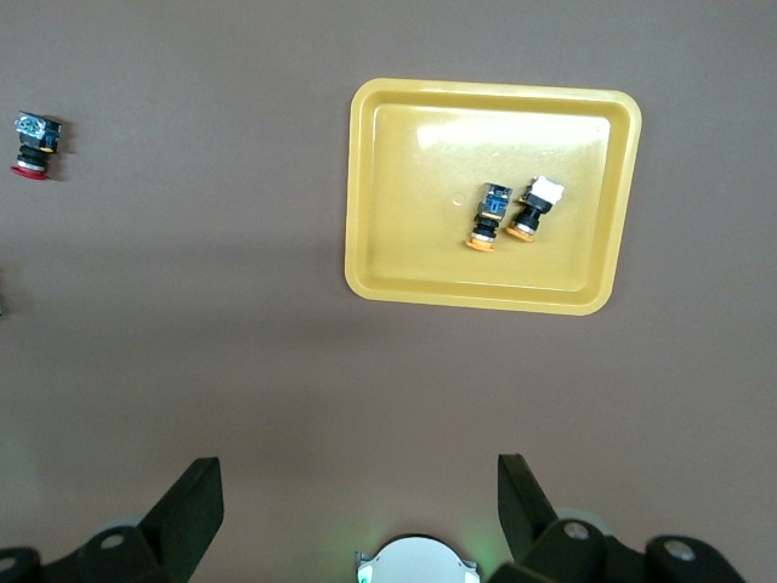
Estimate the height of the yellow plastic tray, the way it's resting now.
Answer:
Its top is 1.0 inches up.
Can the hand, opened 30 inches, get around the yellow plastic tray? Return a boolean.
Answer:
True
